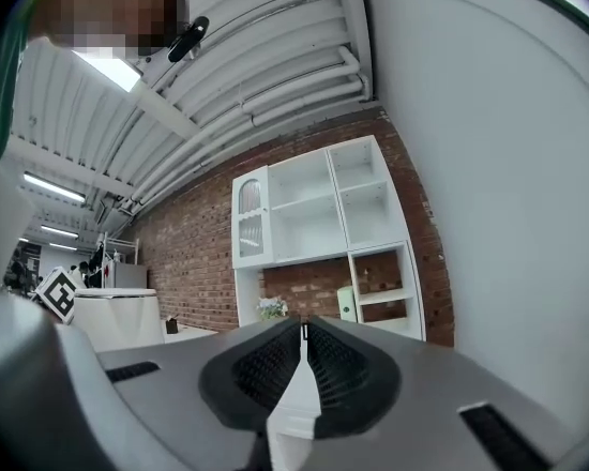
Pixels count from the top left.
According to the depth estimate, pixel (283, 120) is 136 centimeters from the camera.
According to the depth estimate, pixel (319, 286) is 109 centimeters from the camera.
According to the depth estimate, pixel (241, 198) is 109 centimeters from the camera.
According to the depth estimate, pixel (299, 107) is 119 centimeters from the camera.
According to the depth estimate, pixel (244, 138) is 151 centimeters from the camera.
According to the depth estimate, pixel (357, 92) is 111 centimeters from the camera.
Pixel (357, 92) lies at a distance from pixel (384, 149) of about 61 centimeters.
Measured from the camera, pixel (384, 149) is 110 centimeters away.
